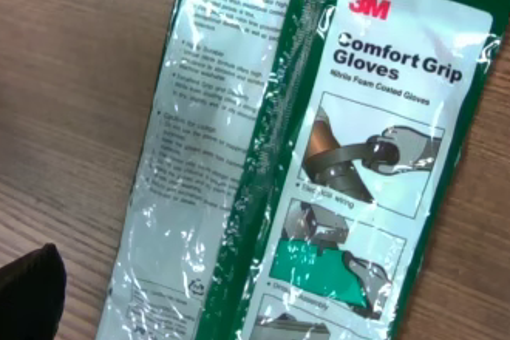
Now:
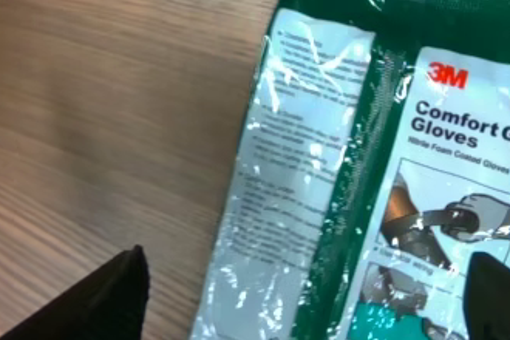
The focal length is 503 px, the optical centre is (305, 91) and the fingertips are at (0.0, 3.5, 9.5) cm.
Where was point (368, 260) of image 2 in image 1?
[290, 196]
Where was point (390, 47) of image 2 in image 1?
out of view
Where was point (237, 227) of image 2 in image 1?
[156, 169]
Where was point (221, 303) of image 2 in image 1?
[142, 247]
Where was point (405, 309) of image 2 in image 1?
[327, 244]
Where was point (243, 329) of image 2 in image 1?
[165, 273]
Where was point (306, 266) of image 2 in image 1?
[228, 206]
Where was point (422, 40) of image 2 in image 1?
out of view
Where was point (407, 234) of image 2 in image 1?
[329, 169]
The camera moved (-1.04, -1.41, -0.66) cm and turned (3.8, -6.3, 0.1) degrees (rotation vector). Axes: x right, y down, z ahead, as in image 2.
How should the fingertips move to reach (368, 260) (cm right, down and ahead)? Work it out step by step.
Match in image 1: (290, 196)
Lens distortion: small
Without the rotation = (290, 196) rotated by (-3.8, 6.3, -0.1) degrees = (346, 232)
Disparity in y = 232 − 260 = -28 px
Pixels from centre = 232 − 91 = 141 px
Depth = (focal length × move down − pixels from centre × move ahead) / disparity = (503 × (-1.41) − 141 × (-0.66)) / (-28) = (-709.23 − (-93.06)) / (-28) = -616.17 / (-28) = 22.0 cm
Right of the camera = (x − centre x) × depth / focal length = (368 − 305) × 22.0 / 503 = 2.8 cm
Down from the camera = (y − centre y) × depth / focal length = (260 − 91) × 22.0 / 503 = 7.4 cm
Offset = (right, down, depth) − fingertips = (2.8, 7.4, 22.0) − (0.0, 3.5, 9.5) = (2.8, 3.9, 12.5) cm
Between the fingers? no
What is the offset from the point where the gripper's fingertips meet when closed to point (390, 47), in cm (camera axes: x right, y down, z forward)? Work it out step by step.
Match in image 1: out of view, so can't triangulate
Depth ≈ 21.8 cm
Right of the camera = (x − centre x) × depth / focal length = (390 − 305) × 21.8 / 503 = 3.7 cm
Down from the camera = (y − centre y) × depth / focal length = (47 − 91) × 21.8 / 503 = -1.9 cm
Offset = (right, down, depth) − fingertips = (3.7, -1.9, 21.8) − (0.0, 3.5, 9.5) = (3.7, -5.4, 12.3) cm
Between the fingers? no
